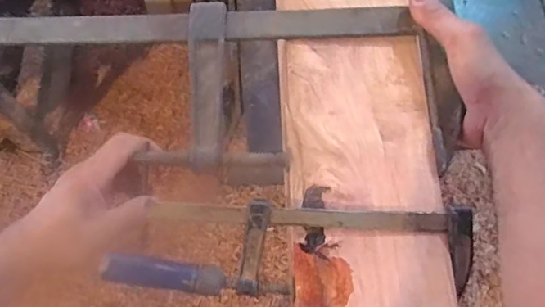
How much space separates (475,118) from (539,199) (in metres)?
0.10

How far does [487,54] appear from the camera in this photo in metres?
0.39

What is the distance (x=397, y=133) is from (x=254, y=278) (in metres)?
0.17

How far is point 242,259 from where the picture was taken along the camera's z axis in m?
0.38

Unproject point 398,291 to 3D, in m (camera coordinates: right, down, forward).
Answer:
(0.096, 0.106, 0.373)

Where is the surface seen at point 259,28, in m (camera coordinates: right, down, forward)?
(-0.012, -0.116, 0.446)

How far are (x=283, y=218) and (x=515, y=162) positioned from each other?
173 mm

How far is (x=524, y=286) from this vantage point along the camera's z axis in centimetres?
31.9

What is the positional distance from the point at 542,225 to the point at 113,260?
299 millimetres

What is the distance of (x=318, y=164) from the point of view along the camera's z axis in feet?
1.33

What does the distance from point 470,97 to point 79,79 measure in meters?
1.43

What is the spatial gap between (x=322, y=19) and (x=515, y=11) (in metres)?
0.47

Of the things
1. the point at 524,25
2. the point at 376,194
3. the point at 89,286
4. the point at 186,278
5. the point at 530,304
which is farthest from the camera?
the point at 89,286

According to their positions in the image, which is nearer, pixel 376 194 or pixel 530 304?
pixel 530 304

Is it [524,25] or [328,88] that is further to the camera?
[524,25]

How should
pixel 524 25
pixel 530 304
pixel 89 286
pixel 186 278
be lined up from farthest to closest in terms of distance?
pixel 89 286 > pixel 524 25 > pixel 186 278 > pixel 530 304

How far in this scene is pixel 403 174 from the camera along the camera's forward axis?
0.41 m

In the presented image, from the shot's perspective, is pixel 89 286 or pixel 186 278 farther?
pixel 89 286

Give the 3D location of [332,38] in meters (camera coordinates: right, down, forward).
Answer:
(0.055, -0.105, 0.447)

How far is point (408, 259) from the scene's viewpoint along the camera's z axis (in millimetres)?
382

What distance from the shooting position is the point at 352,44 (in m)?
0.45

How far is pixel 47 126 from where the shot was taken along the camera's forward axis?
1370 mm

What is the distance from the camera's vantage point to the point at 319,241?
38.4cm
